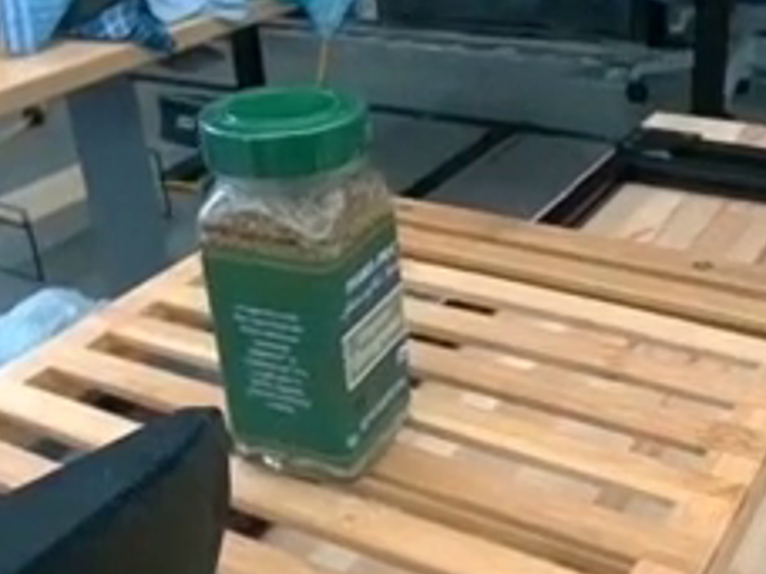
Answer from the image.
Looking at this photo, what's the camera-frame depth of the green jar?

around 28.3 centimeters

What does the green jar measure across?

around 5.2 centimeters

